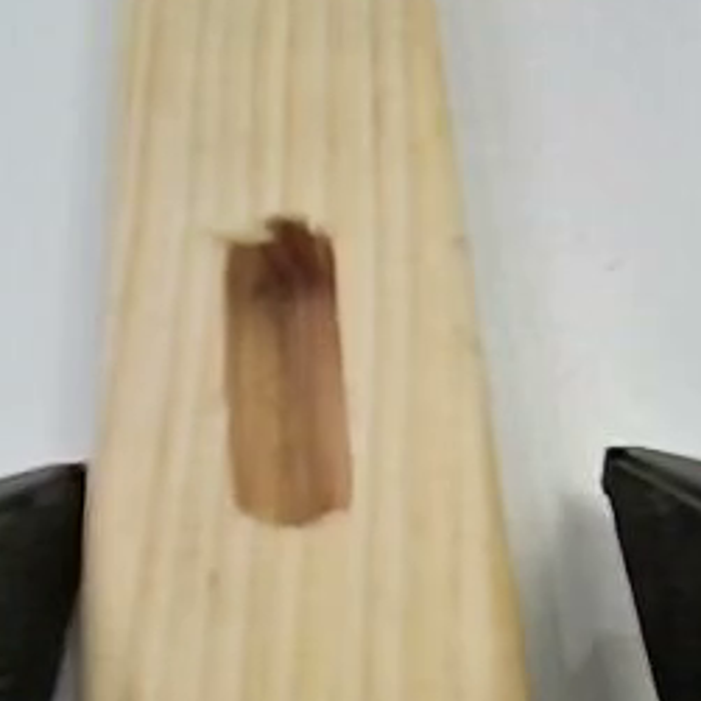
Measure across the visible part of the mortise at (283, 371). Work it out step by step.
Real size ~ 1.2 cm
Edges: (226, 376), (340, 367)
Size in the image = sqrt((340 - 226)**2 + (376 - 367)**2) = 114 px
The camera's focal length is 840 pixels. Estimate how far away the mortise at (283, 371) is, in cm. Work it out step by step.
Distance = focal length * real size / size in the image = 840 * 1.2 / 114 = 8.8 cm
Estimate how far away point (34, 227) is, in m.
0.12
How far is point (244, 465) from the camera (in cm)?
8.5
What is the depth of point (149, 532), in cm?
8.0
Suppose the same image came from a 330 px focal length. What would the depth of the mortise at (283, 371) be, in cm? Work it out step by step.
Distance = focal length * real size / size in the image = 330 * 1.2 / 114 = 3.5 cm
